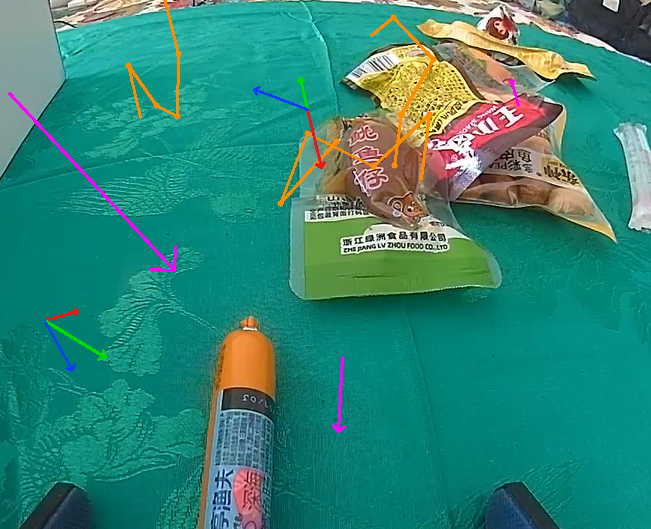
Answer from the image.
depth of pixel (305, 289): 14.6 cm.
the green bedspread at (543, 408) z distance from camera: 12.6 cm.
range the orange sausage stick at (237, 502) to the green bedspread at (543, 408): 9.5 cm.
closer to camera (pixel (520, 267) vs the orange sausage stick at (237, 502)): The orange sausage stick at (237, 502).
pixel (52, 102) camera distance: 28.1 cm.
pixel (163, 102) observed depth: 26.5 cm.
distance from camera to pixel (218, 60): 32.2 cm.
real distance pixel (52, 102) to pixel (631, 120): 45.9 cm.
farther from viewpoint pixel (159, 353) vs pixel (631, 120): Pixel (631, 120).
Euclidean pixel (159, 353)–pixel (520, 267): 13.5 cm.
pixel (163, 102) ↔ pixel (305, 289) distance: 18.7 cm.
